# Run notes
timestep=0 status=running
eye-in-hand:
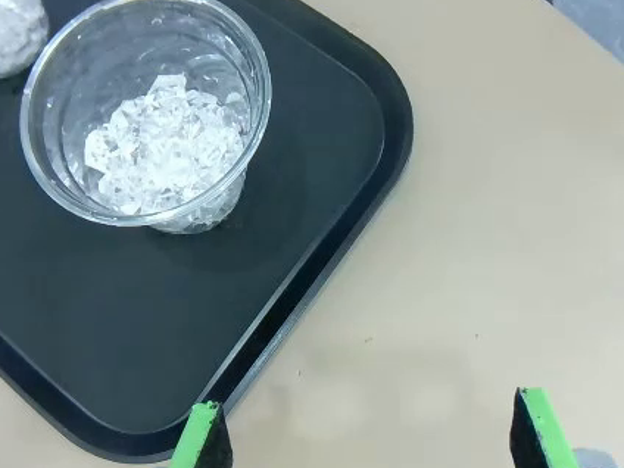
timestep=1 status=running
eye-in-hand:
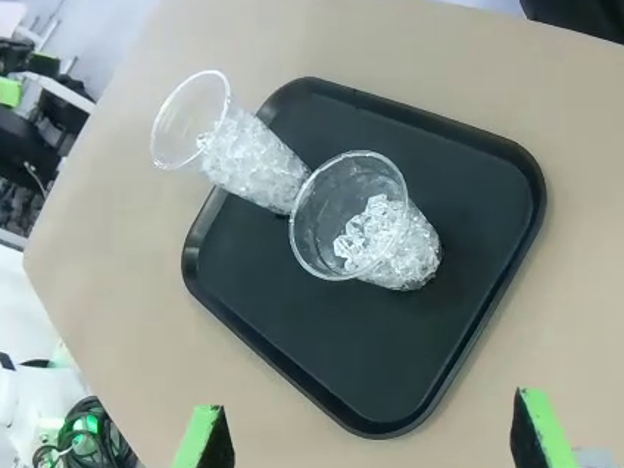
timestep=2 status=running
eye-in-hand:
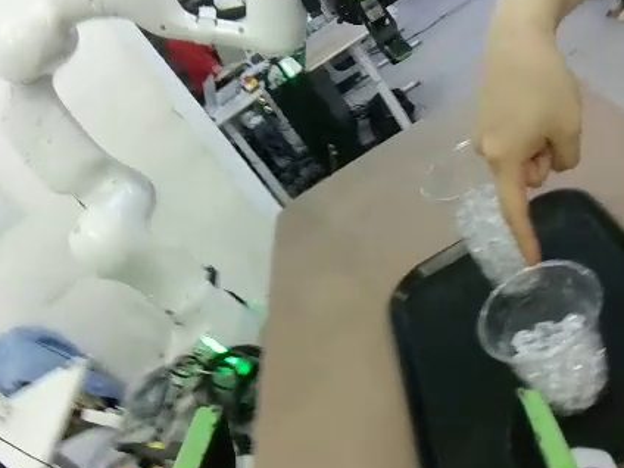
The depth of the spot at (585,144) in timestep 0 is 281 mm.
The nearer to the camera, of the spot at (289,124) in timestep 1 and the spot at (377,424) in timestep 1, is the spot at (377,424) in timestep 1.
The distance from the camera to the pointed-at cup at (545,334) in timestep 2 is 358 mm.
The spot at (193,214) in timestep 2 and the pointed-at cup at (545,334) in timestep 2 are 1795 mm apart.
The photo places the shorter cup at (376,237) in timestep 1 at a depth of 372 mm.
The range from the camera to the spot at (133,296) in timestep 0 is 269 mm.
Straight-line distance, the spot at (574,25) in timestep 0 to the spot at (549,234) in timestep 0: 141 mm.
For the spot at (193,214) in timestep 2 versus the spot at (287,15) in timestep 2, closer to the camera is the spot at (287,15) in timestep 2.
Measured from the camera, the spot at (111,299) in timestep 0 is 269 mm away.
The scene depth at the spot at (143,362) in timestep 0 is 261 mm.
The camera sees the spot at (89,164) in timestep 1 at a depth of 963 mm.
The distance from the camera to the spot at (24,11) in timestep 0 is 235 mm.
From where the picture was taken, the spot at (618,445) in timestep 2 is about 323 mm away.
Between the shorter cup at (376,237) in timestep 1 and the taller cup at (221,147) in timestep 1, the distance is 147 mm.
